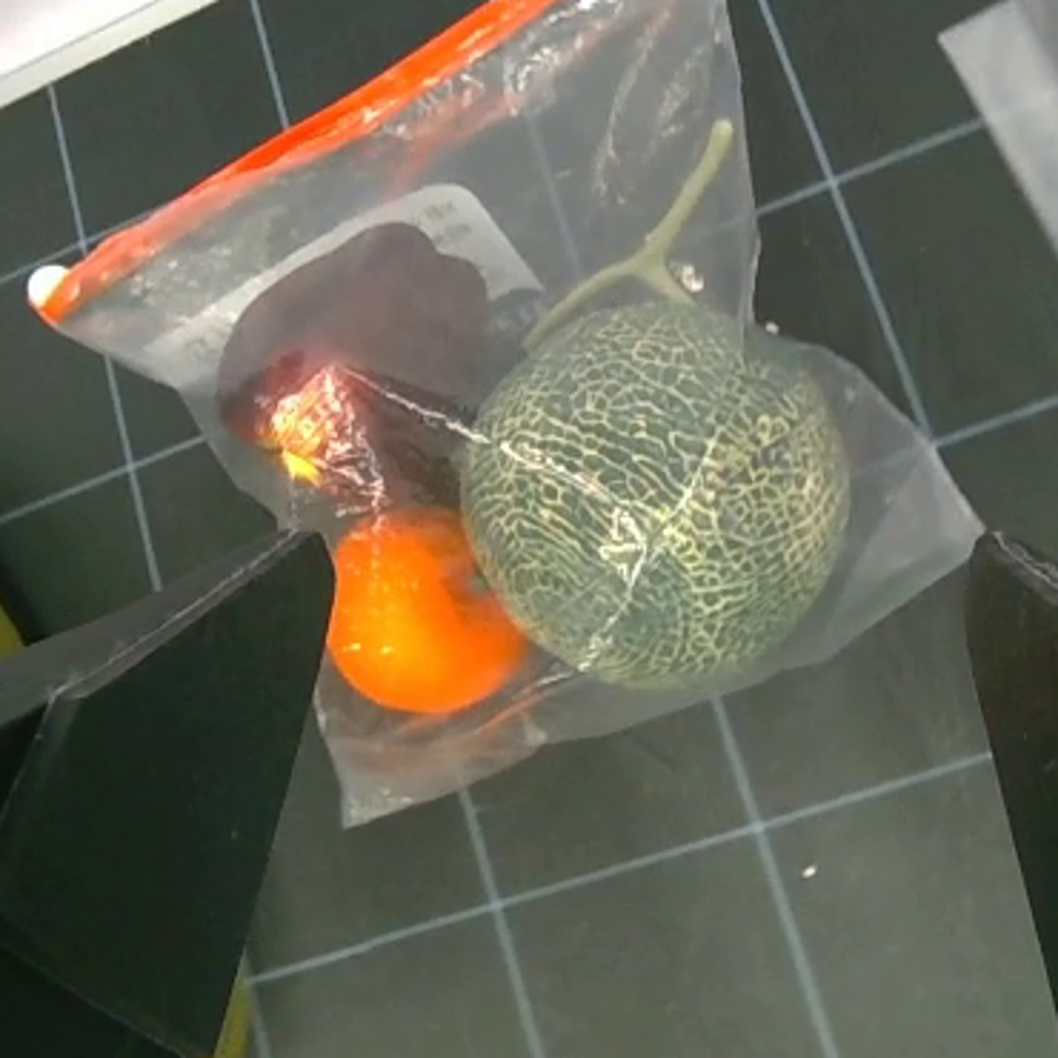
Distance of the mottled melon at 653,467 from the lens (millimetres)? 301
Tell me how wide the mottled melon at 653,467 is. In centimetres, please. 11.1
